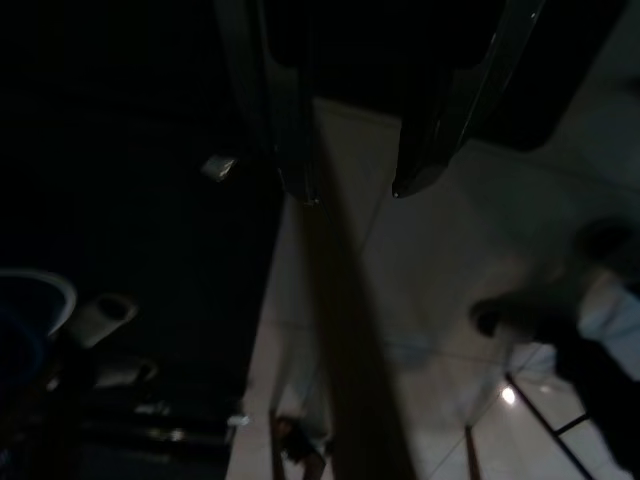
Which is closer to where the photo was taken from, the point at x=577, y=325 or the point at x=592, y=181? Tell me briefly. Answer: Should be the point at x=592, y=181.
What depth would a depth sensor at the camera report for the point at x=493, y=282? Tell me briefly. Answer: Around 971 millimeters.
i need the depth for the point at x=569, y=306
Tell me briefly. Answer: Roughly 1006 millimeters.
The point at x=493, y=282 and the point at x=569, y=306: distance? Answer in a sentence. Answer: I'd say 223 millimeters.
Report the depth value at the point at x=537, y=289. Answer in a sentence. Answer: That's 980 millimeters.
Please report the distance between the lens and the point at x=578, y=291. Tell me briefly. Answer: 982 millimeters, roughly.
